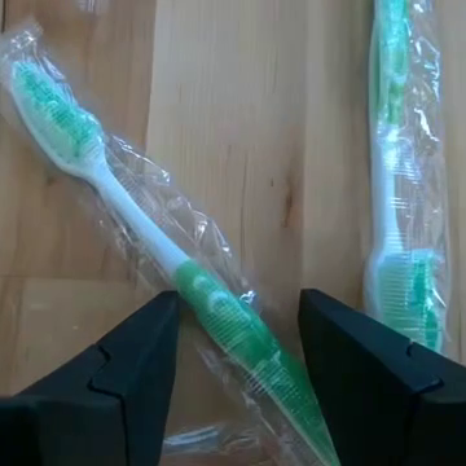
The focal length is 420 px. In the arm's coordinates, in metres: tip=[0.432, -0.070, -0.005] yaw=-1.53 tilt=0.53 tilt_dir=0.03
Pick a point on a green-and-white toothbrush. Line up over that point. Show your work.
Green-and-white toothbrush: pixel (158, 246)
Spot straight below the gripper: (246, 304)
Gap right in the picture ~ -0.023 m
Gap up in the picture ~ 0.015 m
Picture right, in the arm's axes = (cos(yaw), sin(yaw)) = (cos(-1.53), sin(-1.53)) = (0.041, -0.999)
Picture up, in the arm's axes = (-sin(yaw), cos(yaw)) = (0.999, 0.041)
Move = gap right * picture right + gap up * picture up = -0.023 * (0.041, -0.999) + 0.015 * (0.999, 0.041) = (0.014, 0.024) m
Target = tip + move = (0.432, -0.070) + (0.014, 0.024) = (0.446, -0.046) m
Distance to move = sqrt(0.014**2 + 0.024**2) = 0.028 m
Lined up already (within 0.02 m)? 0.028 >= 0.02, so no
